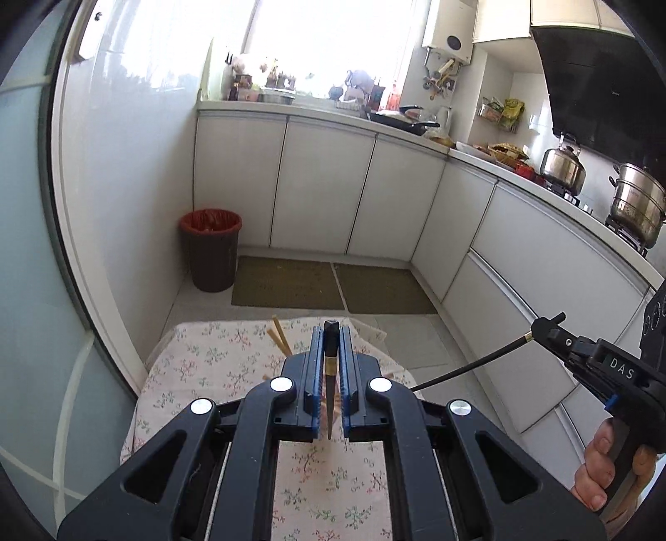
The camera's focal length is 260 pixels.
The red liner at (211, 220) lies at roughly 105cm from the camera.
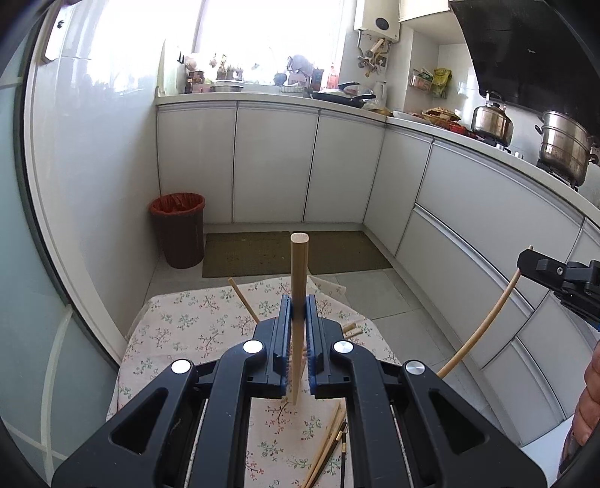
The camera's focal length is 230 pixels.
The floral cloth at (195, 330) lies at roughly 46cm from the camera.
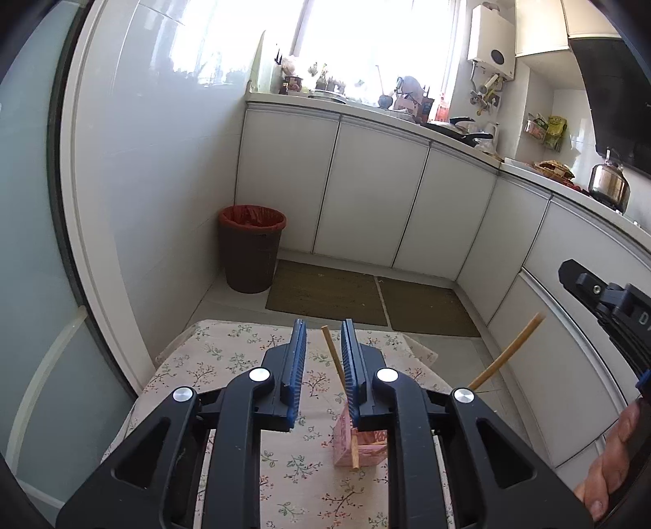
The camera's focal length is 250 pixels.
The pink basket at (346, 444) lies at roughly 25cm from the camera.
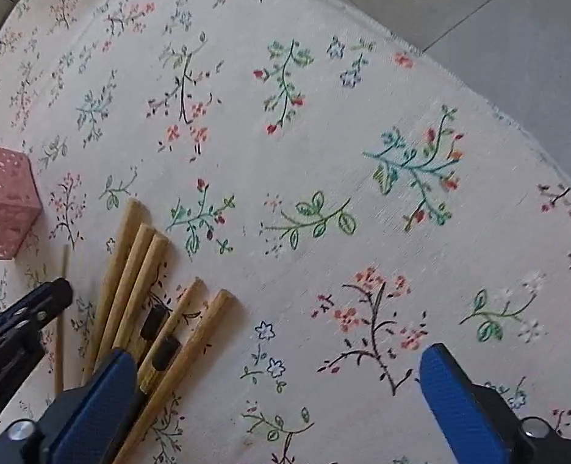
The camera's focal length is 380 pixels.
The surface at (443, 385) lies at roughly 9cm from the camera.
